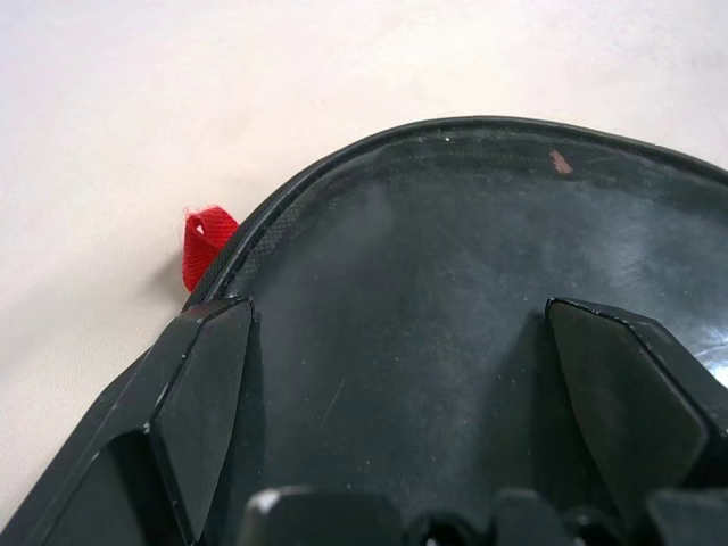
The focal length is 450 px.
### What depth does the camera see the point at [589, 46] at (centimetres)? Return JSON.
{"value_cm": 20.7}

### Tell me how far into the scene the point at [64, 269] sits, measured from the camera. (Unit: centimetres) Return JSON.
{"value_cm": 12.4}

### Camera distance of the point at [273, 272] (centimetres)? Return JSON.
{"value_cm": 11.0}

### is the point at [313, 372] nearer to camera compared to the point at [548, 129]
Return JSON.
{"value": true}

### The point at [653, 106] closer than 40 cm to the lens? Return JSON.
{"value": true}

